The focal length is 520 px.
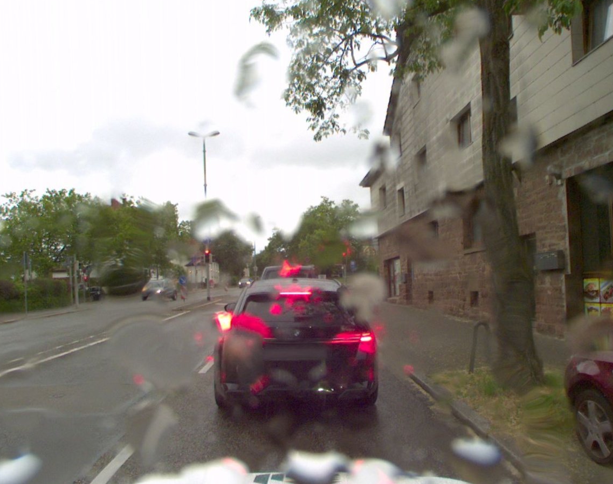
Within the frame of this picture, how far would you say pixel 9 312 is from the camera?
26.9m

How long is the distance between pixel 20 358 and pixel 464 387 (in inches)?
331

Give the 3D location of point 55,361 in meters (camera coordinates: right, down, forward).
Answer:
(-4.66, 2.20, 9.39)

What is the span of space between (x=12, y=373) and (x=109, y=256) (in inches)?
1929

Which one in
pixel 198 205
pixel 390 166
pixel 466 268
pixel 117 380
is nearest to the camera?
pixel 117 380

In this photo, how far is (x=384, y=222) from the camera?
24.6 meters

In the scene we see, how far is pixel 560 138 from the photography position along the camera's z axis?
9.97 metres

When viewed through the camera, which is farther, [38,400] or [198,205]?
[198,205]

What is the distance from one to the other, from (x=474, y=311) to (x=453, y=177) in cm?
384

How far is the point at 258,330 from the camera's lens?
5.45 m

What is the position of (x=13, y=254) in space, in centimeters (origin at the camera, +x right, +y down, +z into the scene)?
(-2839, 126, 4944)

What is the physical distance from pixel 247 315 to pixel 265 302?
25cm

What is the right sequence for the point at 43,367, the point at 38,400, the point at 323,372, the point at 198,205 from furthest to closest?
the point at 198,205 > the point at 43,367 > the point at 38,400 > the point at 323,372

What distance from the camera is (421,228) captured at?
19570mm

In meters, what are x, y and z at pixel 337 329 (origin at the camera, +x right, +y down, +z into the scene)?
(0.31, 0.91, 5.39)

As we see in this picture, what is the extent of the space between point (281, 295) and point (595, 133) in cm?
679

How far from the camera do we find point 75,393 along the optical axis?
22.2 ft

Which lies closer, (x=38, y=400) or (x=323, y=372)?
(x=323, y=372)

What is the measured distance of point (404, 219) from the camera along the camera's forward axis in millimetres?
20954

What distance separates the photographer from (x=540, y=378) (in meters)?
5.80

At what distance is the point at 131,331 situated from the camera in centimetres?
1472

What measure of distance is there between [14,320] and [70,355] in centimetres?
1467

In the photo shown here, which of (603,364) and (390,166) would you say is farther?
(390,166)
